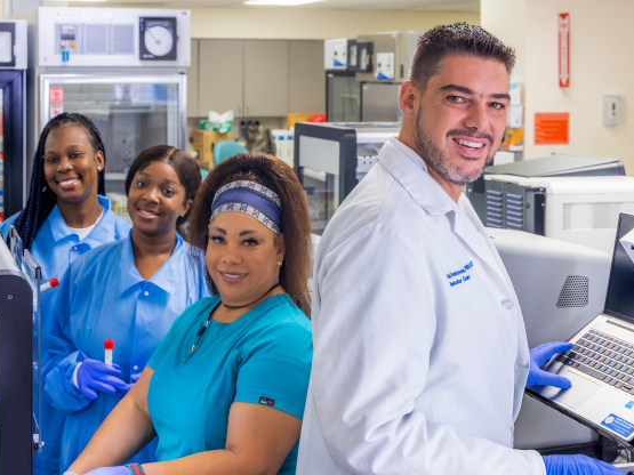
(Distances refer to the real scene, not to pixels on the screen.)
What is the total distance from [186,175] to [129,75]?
174 centimetres

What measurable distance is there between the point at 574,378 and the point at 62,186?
1.63 m

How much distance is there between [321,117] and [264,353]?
6429 millimetres

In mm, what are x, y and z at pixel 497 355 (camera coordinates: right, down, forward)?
(284, 186, 1134)

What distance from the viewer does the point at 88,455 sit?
1389 millimetres

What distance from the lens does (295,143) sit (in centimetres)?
286

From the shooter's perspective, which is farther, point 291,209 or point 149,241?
point 149,241

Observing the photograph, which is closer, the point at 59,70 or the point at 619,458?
the point at 619,458

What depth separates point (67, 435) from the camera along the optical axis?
191 cm

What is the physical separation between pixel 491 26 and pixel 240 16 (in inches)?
185

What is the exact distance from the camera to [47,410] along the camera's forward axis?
2040 millimetres

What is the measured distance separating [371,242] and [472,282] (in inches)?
8.1

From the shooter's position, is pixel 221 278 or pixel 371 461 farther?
pixel 221 278

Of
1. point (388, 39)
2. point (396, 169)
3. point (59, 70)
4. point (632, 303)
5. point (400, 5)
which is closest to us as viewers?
point (396, 169)

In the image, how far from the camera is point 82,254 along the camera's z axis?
2.17 metres

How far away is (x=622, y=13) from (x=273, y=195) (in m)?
3.66

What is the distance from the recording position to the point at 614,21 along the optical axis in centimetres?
427

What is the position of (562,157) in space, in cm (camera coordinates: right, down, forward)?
(83, -27, 245)

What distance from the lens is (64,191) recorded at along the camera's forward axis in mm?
2302

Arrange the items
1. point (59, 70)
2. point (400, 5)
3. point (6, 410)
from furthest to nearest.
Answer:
1. point (400, 5)
2. point (59, 70)
3. point (6, 410)

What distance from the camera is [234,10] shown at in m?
8.49

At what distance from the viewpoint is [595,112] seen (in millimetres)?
4339

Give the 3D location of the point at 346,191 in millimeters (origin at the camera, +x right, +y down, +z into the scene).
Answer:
(96, -150, 2331)
